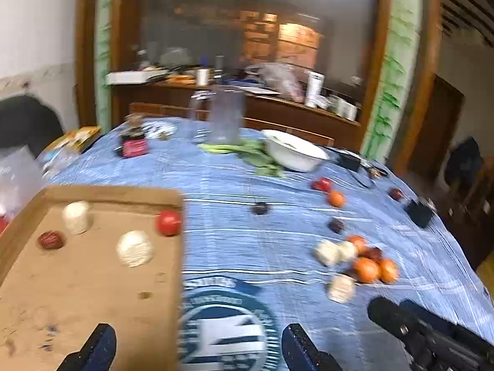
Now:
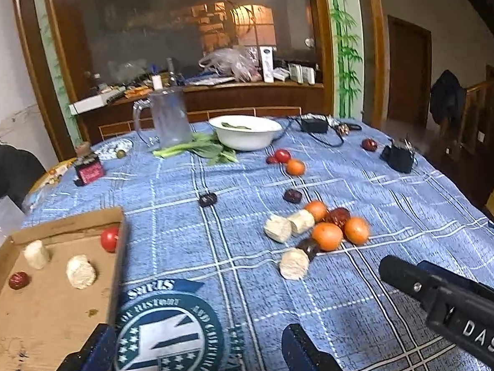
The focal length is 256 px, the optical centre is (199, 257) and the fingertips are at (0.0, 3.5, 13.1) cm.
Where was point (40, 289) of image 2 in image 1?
[77, 256]
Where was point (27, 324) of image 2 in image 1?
[60, 294]
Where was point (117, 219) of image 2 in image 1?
[174, 202]
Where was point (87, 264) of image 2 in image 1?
[147, 243]
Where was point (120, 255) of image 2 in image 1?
[177, 241]
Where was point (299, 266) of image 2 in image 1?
[347, 291]
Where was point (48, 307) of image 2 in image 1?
[88, 279]
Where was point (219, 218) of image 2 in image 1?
[271, 229]
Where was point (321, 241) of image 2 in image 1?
[361, 273]
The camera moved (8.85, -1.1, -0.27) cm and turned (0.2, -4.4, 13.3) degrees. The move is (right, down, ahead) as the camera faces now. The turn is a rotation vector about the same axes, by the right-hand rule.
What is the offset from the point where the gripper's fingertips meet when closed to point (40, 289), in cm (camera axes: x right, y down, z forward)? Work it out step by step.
Same point in image 1: (77, 256)
Lens distortion: too large to triangulate
Estimated depth ≈ 28.0 cm
Right of the camera ≈ -20.4 cm
Down from the camera ≈ 4.0 cm
Offset = (right, down, depth) - fingertips = (-20.4, 4.0, 28.0) - (0.0, 3.5, 13.1) = (-20.4, 0.5, 14.9) cm
Between the fingers? no
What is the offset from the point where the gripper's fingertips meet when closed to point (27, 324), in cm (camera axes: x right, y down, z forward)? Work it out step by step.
Same point in image 1: (60, 294)
Lens distortion: too large to triangulate
Estimated depth ≈ 24.0 cm
Right of the camera ≈ -19.9 cm
Down from the camera ≈ 7.8 cm
Offset = (right, down, depth) - fingertips = (-19.9, 7.8, 24.0) - (0.0, 3.5, 13.1) = (-19.9, 4.3, 10.9) cm
Between the fingers? no
